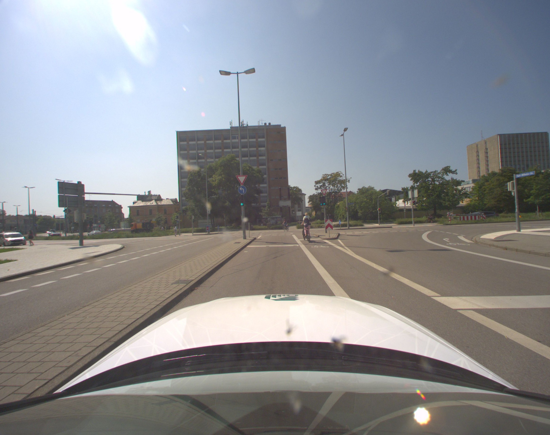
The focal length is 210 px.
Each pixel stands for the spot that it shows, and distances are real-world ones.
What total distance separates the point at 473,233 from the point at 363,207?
3068 centimetres

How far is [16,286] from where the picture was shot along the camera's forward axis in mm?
5663

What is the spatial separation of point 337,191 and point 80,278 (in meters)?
70.1

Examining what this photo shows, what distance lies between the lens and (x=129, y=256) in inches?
395

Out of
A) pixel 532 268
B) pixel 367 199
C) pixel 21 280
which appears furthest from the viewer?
pixel 367 199

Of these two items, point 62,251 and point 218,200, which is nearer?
point 62,251

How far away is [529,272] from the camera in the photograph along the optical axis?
5.28 meters

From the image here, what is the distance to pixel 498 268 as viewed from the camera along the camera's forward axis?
18.8 ft

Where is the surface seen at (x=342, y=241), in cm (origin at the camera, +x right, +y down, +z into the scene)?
(385, 152, 1245)

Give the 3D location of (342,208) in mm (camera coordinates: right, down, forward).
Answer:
(15599, -2001, 50600)

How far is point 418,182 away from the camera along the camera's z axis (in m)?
47.5

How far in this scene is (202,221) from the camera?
67946mm

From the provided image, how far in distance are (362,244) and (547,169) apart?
92514 millimetres

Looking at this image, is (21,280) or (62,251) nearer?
(21,280)

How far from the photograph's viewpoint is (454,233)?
551 inches

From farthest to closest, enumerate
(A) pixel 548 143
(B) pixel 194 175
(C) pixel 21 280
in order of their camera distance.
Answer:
(B) pixel 194 175
(A) pixel 548 143
(C) pixel 21 280

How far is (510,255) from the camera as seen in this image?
7.36 metres

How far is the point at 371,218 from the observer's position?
54696 millimetres

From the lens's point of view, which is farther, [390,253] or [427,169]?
[427,169]

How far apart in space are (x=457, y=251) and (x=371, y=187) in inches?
1572

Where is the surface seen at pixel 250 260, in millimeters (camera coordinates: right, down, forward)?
(-1035, 1594, 7483)

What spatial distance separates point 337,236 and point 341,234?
2.24 metres

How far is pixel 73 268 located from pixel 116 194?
754 inches
